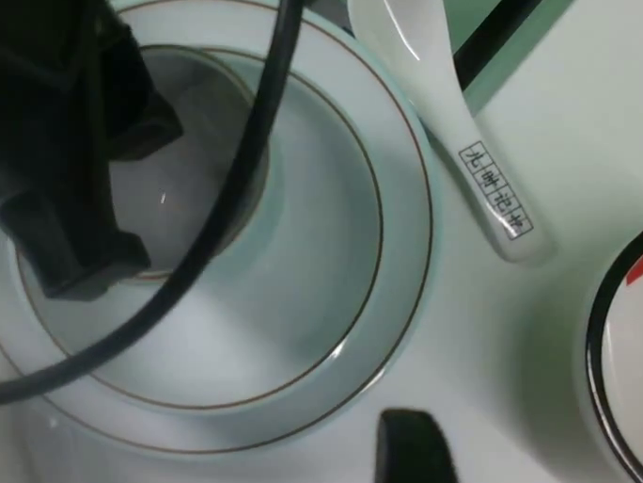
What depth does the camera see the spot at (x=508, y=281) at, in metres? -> Approx. 0.345 meters.
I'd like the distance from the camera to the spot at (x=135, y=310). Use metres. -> Approx. 0.316 meters.
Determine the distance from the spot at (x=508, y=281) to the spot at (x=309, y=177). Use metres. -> Approx. 0.089 meters.
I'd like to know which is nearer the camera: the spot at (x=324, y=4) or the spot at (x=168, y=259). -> The spot at (x=168, y=259).
